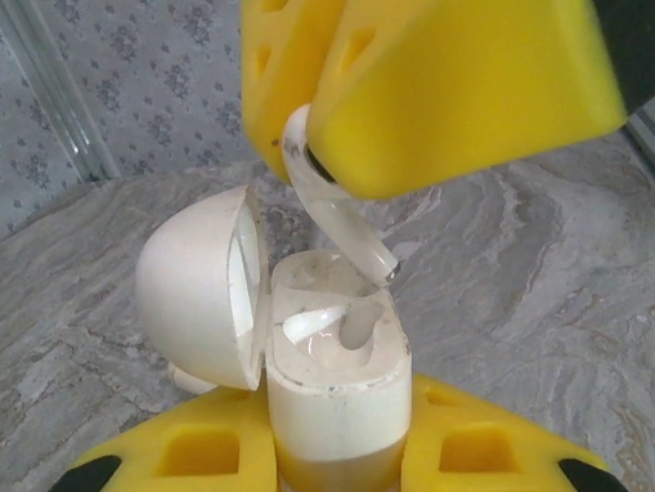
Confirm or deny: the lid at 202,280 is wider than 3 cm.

no

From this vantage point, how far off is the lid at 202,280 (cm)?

The depth is 6.0 cm.

